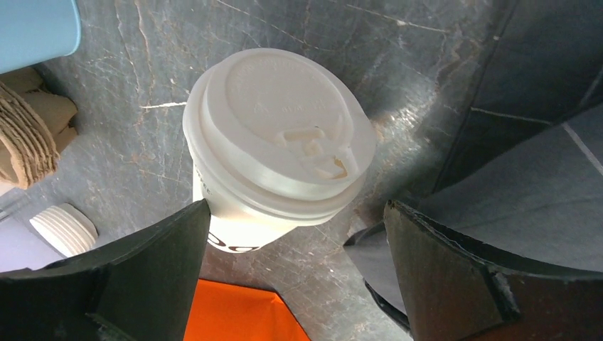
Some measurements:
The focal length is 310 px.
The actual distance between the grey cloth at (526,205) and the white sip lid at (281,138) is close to 9 cm.
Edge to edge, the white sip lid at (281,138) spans 8 cm.
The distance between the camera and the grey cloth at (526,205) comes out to 11 cm.
